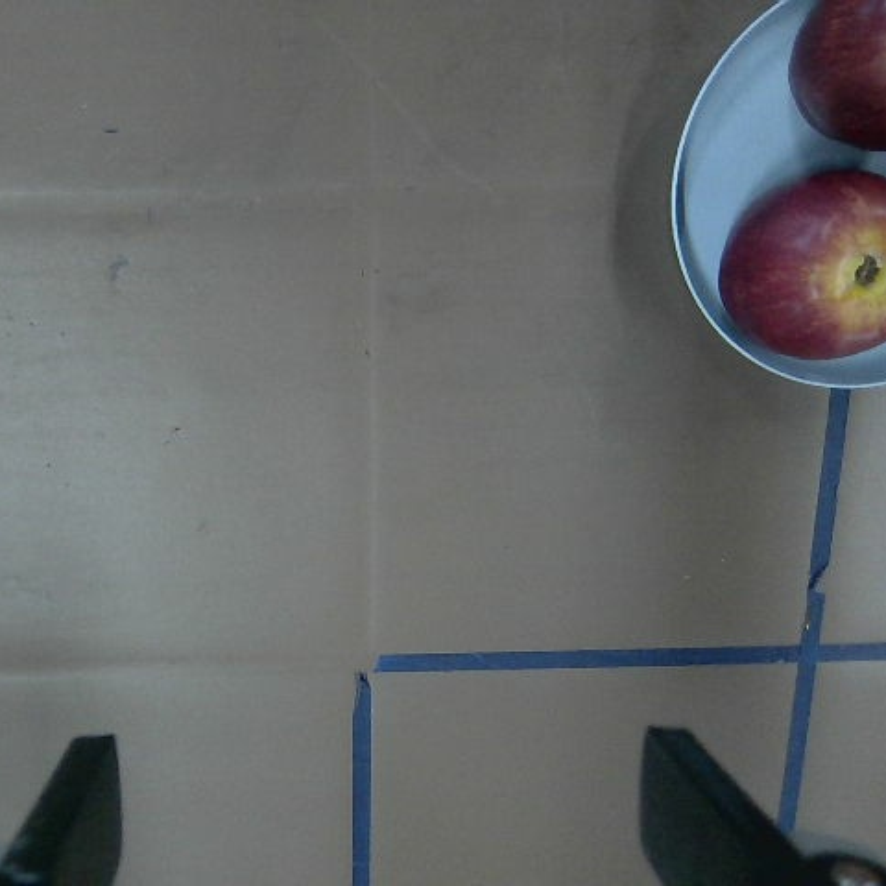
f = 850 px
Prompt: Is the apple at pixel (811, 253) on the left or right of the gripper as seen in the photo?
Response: In this image, the apple at pixel (811, 253) sits on the gripper's right.

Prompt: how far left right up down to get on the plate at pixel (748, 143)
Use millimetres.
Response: In the plane at right angles to the fingers, the tool must move to align with the plate by 186 mm to the right and 174 mm up.

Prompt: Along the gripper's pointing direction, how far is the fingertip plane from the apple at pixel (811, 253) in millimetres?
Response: Along where the gripper points, the separation between its tips and the apple at pixel (811, 253) is 192 mm.

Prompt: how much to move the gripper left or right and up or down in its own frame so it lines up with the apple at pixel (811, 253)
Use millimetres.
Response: To line the gripper up with the apple at pixel (811, 253) in its own frame, it should move 188 mm to the right and 117 mm up.

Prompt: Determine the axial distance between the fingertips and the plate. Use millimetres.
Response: The gripper's remaining advance to be level with the plate is 245 mm.

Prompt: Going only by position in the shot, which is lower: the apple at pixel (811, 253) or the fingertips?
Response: The fingertips are lower in the shot.

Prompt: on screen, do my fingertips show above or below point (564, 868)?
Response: In the image, the fingertips are above point (564, 868).

